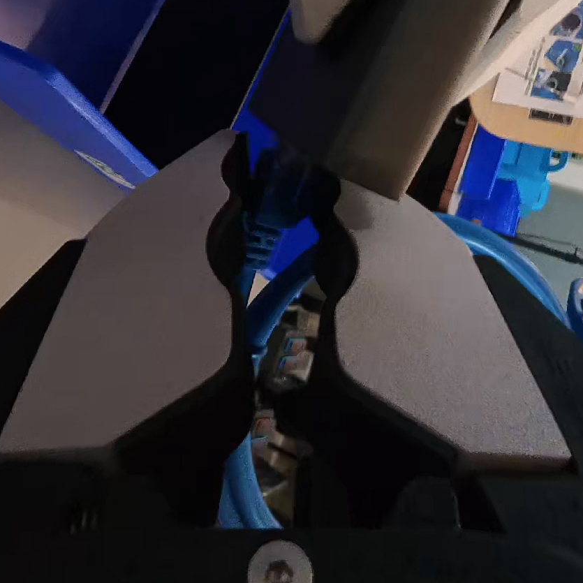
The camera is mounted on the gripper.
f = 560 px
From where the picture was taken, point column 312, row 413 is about 9 cm away.
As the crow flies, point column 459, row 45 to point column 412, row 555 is 7 cm.
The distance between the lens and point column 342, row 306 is 9 cm.
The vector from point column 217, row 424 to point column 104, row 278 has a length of 3 cm.
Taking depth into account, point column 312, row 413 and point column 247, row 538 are 3 cm apart.
